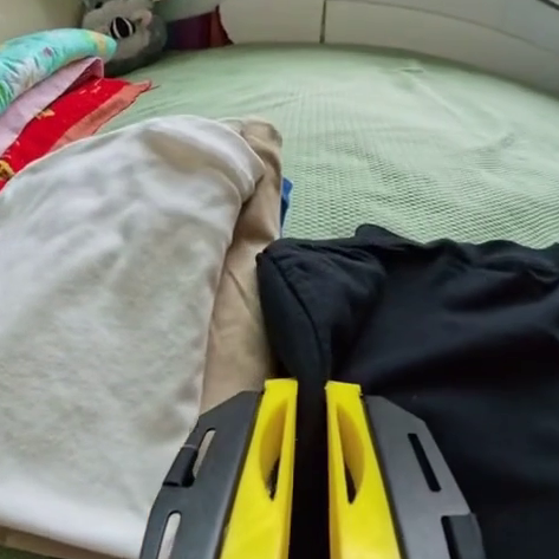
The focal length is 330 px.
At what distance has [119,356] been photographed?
7.01 inches

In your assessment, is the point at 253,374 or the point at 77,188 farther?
the point at 77,188

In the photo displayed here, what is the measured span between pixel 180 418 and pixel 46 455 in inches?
3.28

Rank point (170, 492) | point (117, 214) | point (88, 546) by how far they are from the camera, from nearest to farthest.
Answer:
1. point (170, 492)
2. point (88, 546)
3. point (117, 214)

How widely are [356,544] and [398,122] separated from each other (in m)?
0.629

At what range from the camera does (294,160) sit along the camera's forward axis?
430mm

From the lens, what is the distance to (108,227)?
211 mm

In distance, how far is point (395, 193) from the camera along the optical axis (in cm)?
37.8

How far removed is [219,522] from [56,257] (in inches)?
8.05

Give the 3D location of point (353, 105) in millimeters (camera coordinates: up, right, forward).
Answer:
(338, 127, 608)

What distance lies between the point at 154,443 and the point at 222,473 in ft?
0.344

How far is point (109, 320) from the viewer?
0.609 feet

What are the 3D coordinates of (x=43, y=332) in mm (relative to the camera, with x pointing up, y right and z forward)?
(-20, -142, 174)

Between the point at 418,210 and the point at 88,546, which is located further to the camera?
the point at 418,210

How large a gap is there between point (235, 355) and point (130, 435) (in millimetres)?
75

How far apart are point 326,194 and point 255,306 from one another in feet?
0.688

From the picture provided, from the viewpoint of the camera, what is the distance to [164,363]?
178 mm

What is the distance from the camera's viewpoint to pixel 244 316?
20.1 cm

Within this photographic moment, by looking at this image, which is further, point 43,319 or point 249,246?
point 249,246

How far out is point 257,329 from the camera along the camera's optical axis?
19.6 cm

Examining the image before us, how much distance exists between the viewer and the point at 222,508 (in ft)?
0.212

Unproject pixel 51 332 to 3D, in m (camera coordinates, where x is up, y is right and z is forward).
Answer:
(-0.020, -0.136, 0.175)

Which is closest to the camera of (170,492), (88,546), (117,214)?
(170,492)
